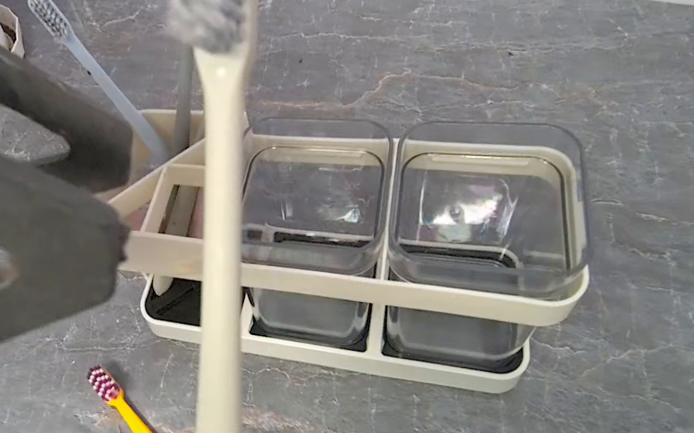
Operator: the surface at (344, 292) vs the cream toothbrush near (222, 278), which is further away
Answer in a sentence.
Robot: Measured from the camera, the farther of the surface at (344, 292) and the cream toothbrush near (222, 278) is the surface at (344, 292).
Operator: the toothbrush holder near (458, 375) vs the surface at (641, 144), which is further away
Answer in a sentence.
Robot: Measured from the camera, the farther of the toothbrush holder near (458, 375) and the surface at (641, 144) is the surface at (641, 144).
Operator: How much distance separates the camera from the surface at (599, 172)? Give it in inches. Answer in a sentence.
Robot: The camera is separated from the surface at (599, 172) by 16 inches.
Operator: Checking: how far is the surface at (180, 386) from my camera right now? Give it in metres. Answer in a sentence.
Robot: The surface at (180, 386) sits 0.30 metres from the camera.
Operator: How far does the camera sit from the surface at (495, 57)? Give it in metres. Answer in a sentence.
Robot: The camera is separated from the surface at (495, 57) by 0.48 metres.
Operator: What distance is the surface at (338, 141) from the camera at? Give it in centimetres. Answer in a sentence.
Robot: The distance between the lens and the surface at (338, 141) is 28 centimetres.
